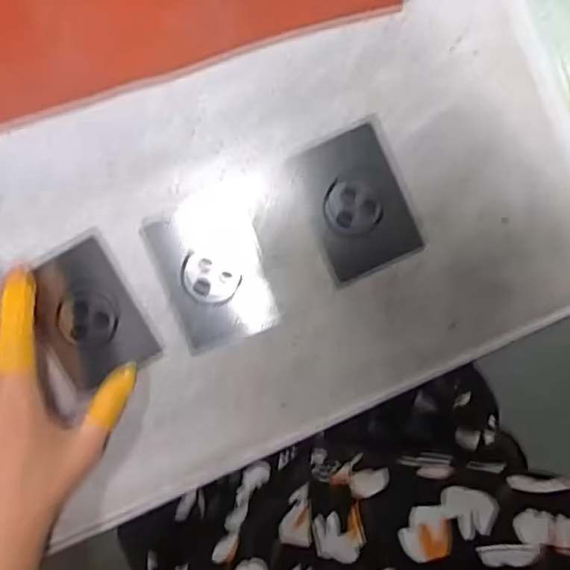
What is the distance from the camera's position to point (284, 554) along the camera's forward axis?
23.4 centimetres

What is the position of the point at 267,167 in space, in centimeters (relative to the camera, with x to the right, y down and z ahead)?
(-1.1, -7.2, 34.8)

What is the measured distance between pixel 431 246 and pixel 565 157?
101 millimetres

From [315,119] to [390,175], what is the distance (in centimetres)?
5.8

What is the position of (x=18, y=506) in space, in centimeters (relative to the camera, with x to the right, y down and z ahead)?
(-15.2, 12.6, 32.2)

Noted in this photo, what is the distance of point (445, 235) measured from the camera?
14.05 inches

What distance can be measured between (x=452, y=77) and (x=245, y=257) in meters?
0.169

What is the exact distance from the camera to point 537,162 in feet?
1.163

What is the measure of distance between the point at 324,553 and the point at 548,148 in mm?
276

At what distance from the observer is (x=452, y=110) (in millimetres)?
349

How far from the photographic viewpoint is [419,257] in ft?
1.179

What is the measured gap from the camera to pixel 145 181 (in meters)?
0.347

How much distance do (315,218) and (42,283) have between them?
6.92 inches

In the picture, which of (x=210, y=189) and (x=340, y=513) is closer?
(x=340, y=513)

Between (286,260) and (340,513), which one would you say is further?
(286,260)

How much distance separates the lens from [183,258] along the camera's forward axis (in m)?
0.352

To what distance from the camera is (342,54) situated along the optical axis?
346 mm

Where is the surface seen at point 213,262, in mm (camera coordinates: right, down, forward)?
(-45, -14, 355)

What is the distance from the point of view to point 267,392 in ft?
1.192
